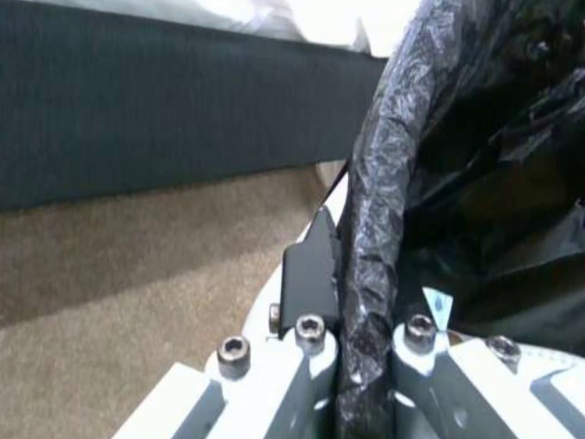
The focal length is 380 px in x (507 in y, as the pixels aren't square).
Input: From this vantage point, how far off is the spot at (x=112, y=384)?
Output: The camera is 489 mm from the spot at (x=112, y=384).
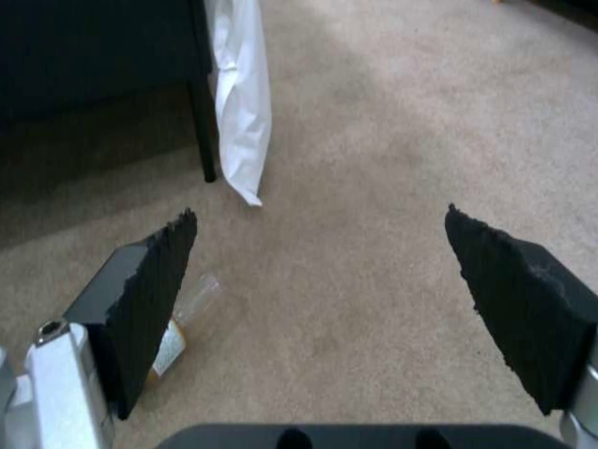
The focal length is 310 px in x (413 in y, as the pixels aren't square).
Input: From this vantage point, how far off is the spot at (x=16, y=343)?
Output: The camera is 474 mm from the spot at (x=16, y=343).
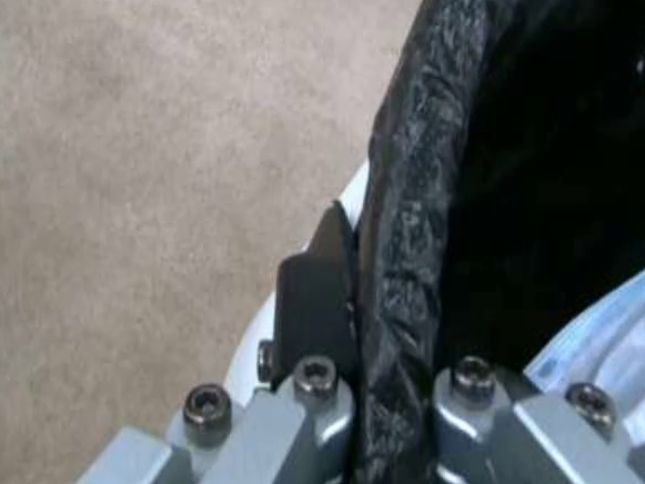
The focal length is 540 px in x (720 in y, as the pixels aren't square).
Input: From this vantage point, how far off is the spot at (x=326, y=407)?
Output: The camera is 88 mm from the spot at (x=326, y=407).
